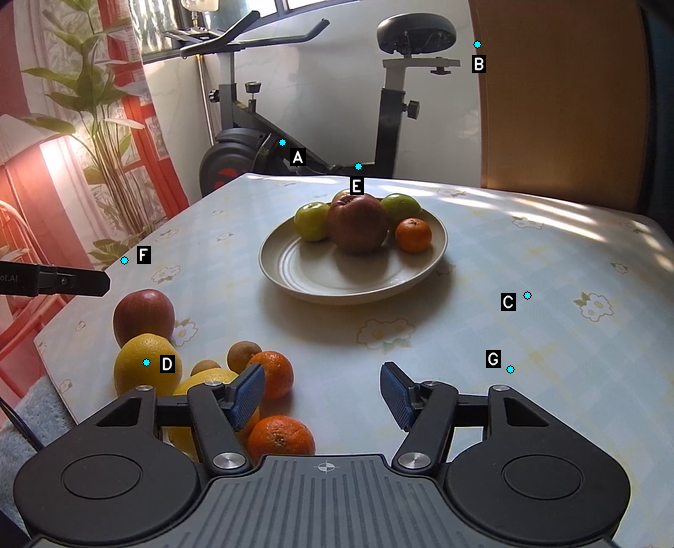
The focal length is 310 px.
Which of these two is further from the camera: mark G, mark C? Mark C
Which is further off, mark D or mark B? Mark B
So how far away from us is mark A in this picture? 95.5 cm
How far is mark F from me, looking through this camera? 47.1 cm
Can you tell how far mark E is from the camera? 89.5 cm
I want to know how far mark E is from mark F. 70.1 cm
